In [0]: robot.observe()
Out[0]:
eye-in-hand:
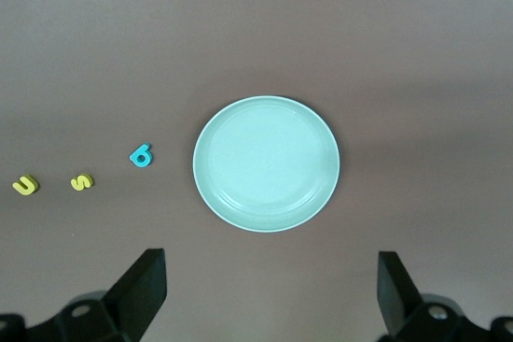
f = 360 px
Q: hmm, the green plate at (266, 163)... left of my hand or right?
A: Left
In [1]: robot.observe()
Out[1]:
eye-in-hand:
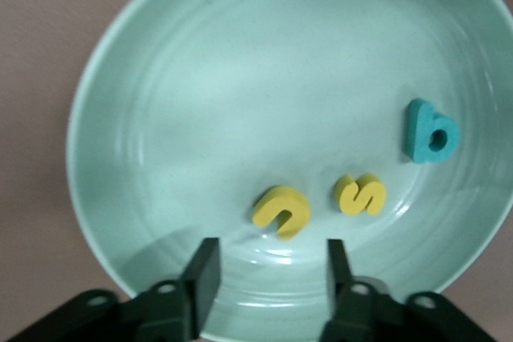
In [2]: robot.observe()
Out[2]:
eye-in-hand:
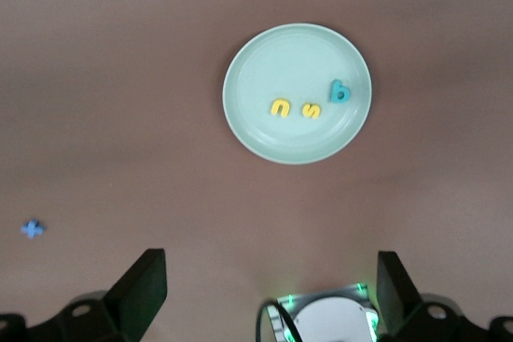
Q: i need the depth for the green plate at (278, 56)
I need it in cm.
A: 47.2 cm
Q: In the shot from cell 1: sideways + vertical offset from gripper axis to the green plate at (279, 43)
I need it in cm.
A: Right: 0.3 cm, up: 9.6 cm
